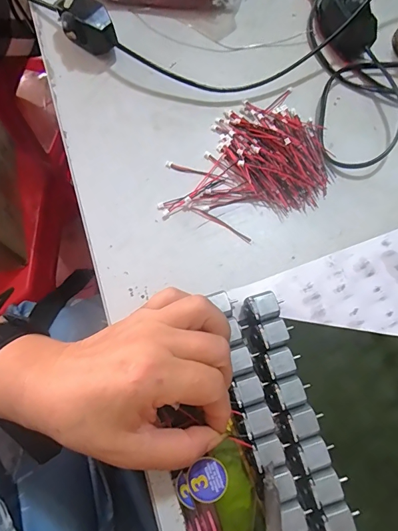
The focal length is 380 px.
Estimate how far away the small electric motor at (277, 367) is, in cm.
25.6
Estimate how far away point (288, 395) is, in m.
0.246
